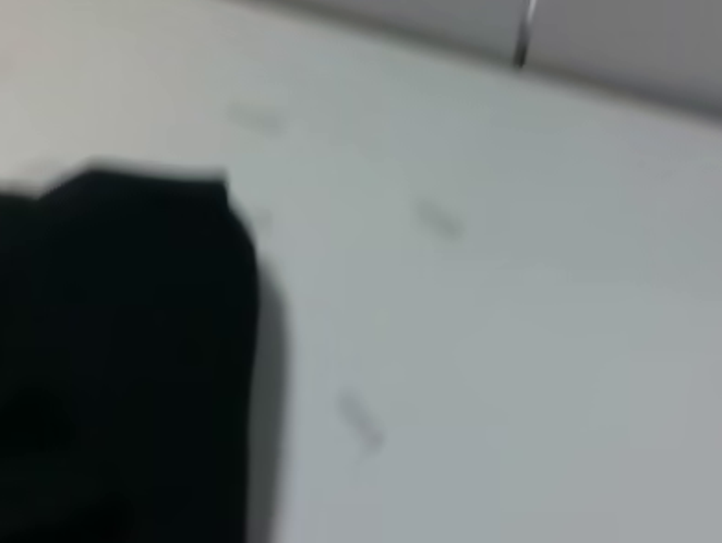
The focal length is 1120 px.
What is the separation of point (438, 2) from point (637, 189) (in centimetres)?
18.3

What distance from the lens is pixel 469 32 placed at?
27.70 inches

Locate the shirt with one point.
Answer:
(32, 394)

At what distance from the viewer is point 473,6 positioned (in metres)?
0.692

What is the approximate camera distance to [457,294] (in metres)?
0.520

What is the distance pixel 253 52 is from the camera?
26.57 inches

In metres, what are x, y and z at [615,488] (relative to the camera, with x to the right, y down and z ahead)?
(0.100, 0.086, 0.440)

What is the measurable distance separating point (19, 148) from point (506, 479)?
0.300m

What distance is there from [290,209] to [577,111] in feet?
0.668

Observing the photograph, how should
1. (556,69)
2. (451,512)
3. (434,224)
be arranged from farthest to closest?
(556,69) > (434,224) > (451,512)

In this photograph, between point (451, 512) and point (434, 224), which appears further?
point (434, 224)

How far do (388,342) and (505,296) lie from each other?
0.067 metres

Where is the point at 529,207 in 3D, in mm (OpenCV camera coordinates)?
(87, -33, 581)

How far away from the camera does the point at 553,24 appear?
0.685 metres

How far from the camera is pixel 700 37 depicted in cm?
66.1

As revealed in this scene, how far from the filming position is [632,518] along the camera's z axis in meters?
0.430

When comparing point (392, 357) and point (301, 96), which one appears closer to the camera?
point (392, 357)

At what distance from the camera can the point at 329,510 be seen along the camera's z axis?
0.416 metres
